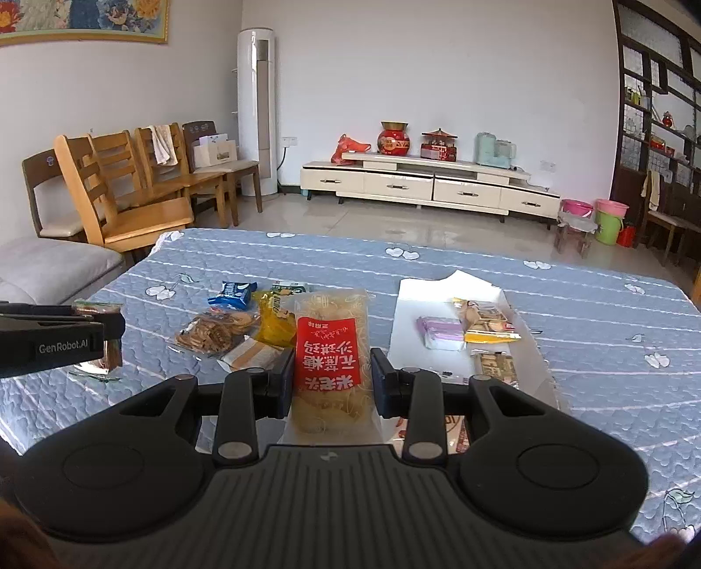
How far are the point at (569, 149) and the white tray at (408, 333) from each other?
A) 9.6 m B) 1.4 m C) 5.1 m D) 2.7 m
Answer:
D
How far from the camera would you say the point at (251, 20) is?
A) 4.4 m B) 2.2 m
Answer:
B
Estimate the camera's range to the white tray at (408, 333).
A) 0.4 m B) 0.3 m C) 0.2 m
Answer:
A
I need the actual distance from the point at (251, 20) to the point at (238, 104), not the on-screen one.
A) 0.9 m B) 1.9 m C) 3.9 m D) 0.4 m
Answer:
A
